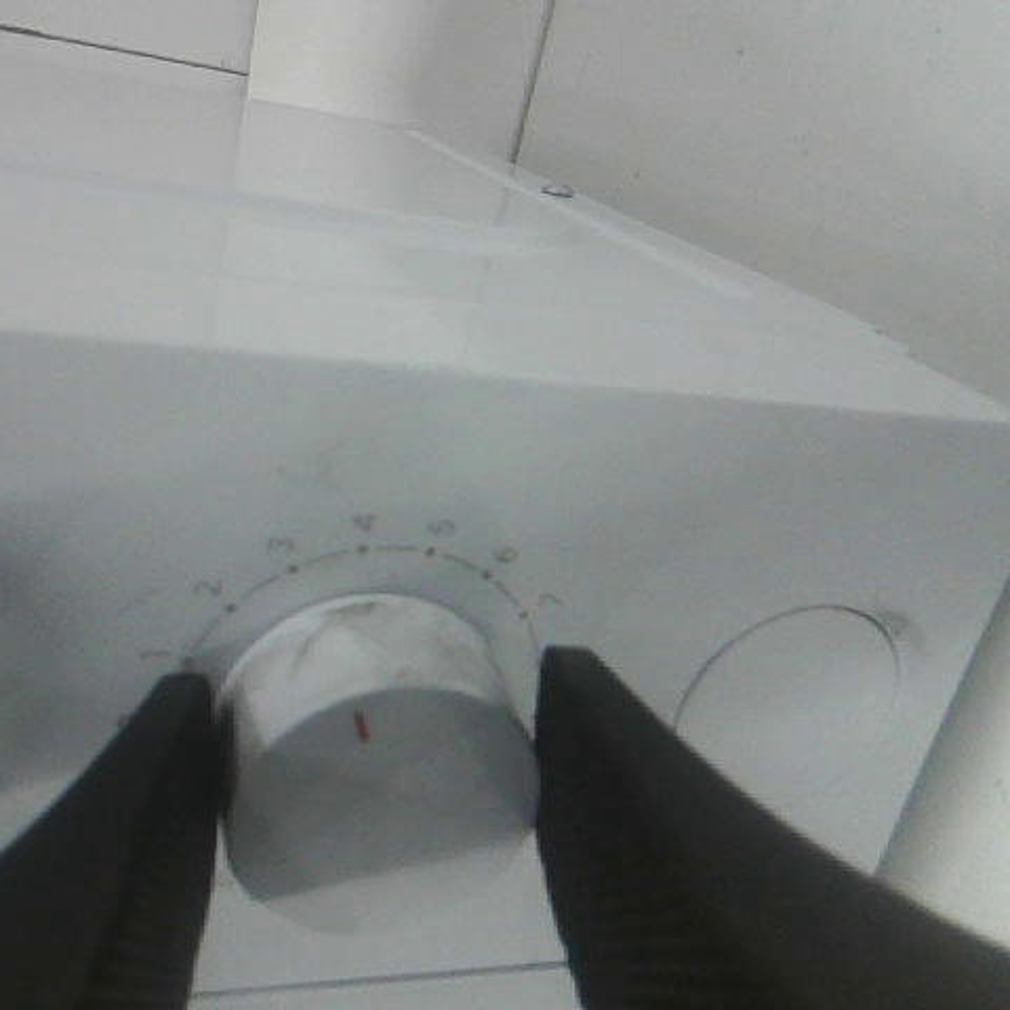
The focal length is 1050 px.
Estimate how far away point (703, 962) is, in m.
0.068
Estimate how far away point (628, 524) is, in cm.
12.5
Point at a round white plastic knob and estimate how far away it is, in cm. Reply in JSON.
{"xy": [386, 785], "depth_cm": 11.2}
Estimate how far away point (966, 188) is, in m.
0.190
